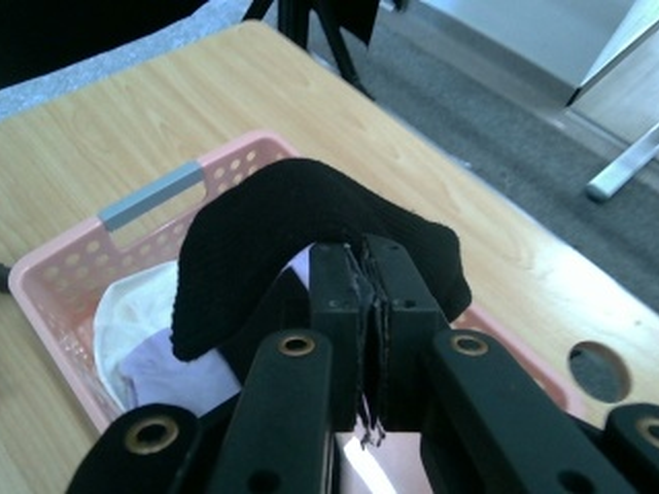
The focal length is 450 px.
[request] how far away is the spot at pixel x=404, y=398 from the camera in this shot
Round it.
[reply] 8 cm.
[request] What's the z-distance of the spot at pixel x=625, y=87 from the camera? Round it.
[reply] 163 cm.
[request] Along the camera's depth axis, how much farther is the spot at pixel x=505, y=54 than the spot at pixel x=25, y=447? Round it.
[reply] 129 cm.
